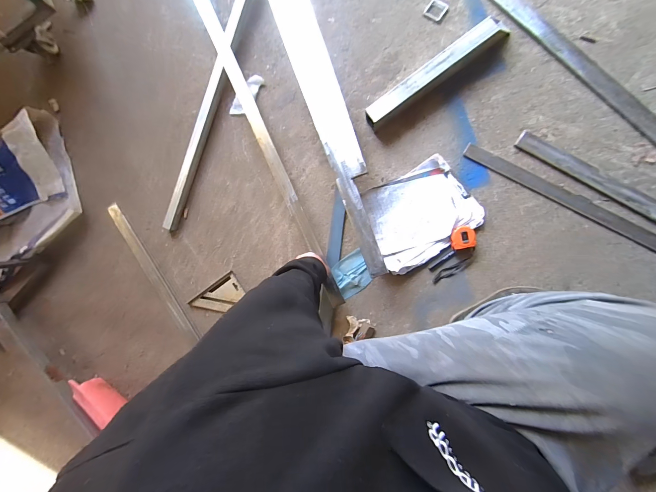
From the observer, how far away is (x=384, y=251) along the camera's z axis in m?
0.821

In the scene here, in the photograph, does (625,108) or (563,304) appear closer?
(563,304)

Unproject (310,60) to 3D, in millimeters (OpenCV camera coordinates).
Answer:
(-50, -529, 827)

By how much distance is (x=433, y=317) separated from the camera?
32.26 inches

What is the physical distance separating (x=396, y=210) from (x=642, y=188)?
24.38 inches

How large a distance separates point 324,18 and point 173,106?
0.555 metres

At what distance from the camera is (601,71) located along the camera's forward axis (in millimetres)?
761

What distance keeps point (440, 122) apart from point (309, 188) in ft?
1.387

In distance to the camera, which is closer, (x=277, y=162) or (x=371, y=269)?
(x=371, y=269)

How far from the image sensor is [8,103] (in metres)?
1.052

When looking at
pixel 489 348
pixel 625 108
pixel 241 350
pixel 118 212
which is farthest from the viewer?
pixel 118 212

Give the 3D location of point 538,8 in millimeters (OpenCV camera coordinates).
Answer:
(577, -651, 793)

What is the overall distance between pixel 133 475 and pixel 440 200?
0.830 m

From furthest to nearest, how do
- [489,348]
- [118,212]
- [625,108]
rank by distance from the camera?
[118,212], [625,108], [489,348]

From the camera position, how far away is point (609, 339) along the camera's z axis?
0.321 metres

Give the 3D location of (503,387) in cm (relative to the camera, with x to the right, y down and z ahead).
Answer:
(21.1, 17.0, 34.8)

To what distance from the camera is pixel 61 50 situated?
99.9cm

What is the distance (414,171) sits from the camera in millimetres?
830

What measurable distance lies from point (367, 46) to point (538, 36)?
45.8 cm

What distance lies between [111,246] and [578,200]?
1399 millimetres

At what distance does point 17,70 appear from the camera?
97.6cm

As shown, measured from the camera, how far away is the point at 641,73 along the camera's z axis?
748mm
